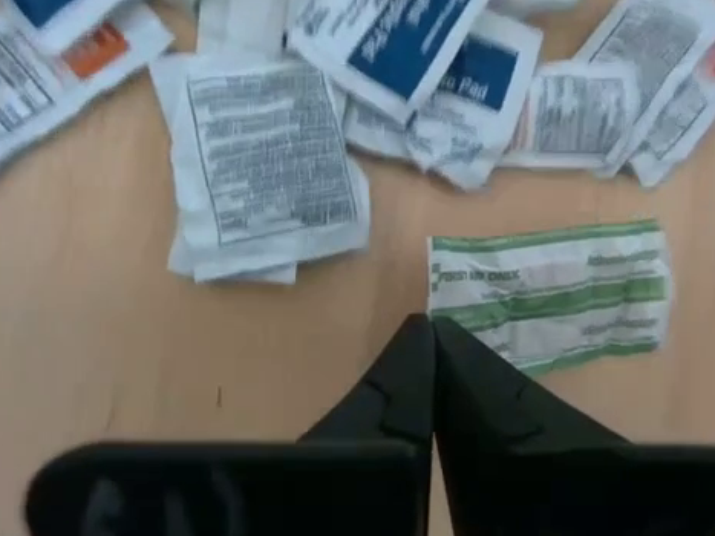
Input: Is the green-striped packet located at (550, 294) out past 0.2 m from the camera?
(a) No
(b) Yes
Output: (a) No
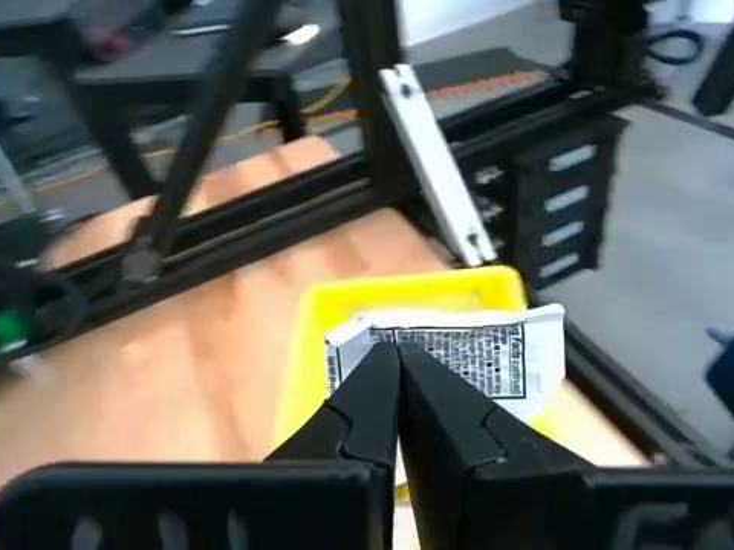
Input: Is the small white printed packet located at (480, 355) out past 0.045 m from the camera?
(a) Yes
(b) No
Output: (a) Yes
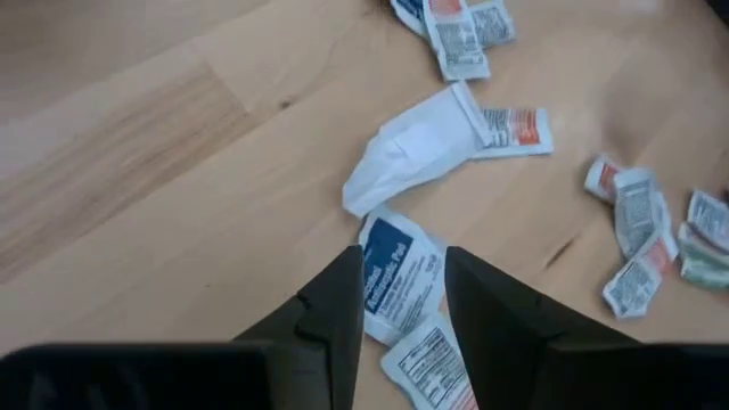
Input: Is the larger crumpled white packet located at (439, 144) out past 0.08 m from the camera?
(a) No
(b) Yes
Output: (b) Yes
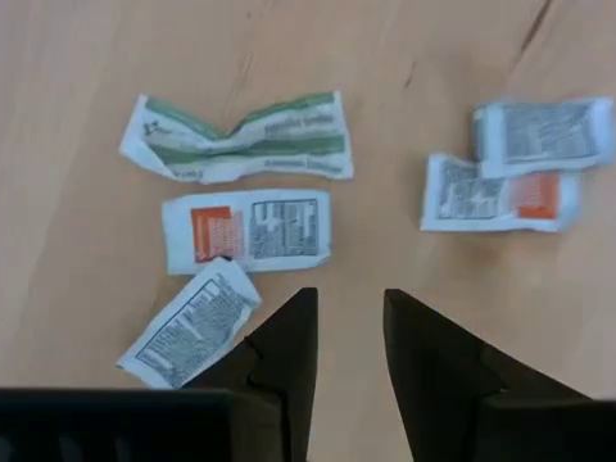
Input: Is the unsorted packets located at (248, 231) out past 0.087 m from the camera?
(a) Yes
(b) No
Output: (a) Yes
